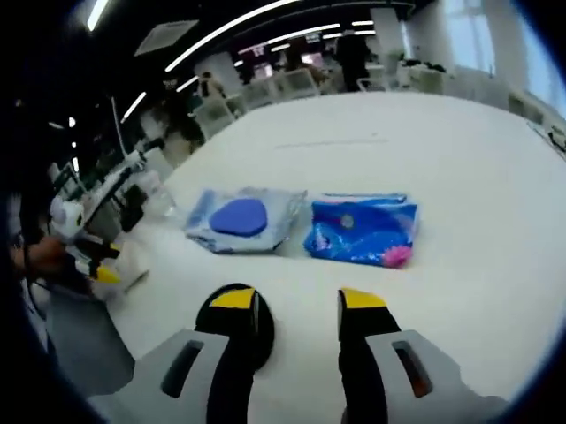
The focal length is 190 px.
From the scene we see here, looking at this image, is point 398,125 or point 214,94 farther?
point 214,94

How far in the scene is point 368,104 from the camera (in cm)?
58.8

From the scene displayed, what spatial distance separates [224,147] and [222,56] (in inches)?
156.98

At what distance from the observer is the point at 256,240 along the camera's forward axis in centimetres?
24.5

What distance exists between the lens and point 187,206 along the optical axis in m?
0.388

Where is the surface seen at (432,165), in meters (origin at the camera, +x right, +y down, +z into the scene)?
(0.257, -0.076, 0.262)

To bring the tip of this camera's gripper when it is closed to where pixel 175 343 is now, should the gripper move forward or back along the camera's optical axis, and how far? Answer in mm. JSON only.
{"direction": "back", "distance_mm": 83}

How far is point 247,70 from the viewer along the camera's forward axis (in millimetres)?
2767

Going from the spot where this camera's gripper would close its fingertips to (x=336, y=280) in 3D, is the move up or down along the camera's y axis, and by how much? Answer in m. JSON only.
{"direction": "down", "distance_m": 0.021}

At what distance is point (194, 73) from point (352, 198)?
4.600 metres

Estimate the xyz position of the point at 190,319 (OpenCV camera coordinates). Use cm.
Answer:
(-12.8, 14.4, 18.4)

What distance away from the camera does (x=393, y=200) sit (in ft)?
0.691

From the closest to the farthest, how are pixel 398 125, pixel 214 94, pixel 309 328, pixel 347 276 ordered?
pixel 309 328 < pixel 347 276 < pixel 398 125 < pixel 214 94

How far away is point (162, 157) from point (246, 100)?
159.1 centimetres

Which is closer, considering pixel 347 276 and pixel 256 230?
pixel 347 276

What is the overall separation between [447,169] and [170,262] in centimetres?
51.8

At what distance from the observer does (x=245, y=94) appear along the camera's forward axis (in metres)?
2.473

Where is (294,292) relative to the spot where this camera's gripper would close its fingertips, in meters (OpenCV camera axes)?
(-0.007, 0.036, 0.058)

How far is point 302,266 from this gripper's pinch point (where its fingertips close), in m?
0.081

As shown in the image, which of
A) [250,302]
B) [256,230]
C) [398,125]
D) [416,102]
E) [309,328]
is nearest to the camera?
[250,302]

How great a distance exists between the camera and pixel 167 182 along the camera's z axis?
0.571 metres

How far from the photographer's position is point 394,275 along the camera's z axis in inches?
6.49

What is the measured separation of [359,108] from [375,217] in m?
0.542

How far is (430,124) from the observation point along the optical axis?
38.0 cm

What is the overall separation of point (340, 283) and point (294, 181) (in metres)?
0.205

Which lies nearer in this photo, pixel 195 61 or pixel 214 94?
pixel 214 94

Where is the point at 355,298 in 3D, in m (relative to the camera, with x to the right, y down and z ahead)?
(0.034, 0.048, 0.086)
